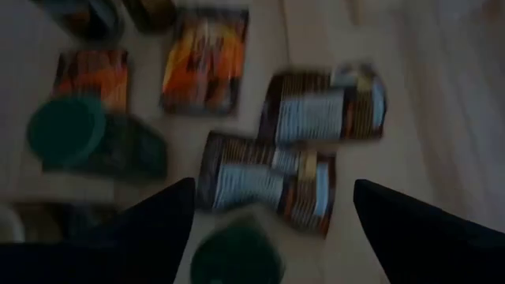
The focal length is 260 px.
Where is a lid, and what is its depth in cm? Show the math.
Pixel: (67, 122)
Opposite edges: (28, 131), (104, 131)
Apparent span = 104 - 28 = 76 px
Real span ~ 4.2 cm
Distance from the camera = focal length * real span / apparent span = 260 * 4.2 / 76 = 14.4 cm
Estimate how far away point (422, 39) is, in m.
0.276
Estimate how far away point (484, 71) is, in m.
0.265
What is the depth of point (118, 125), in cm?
16.1
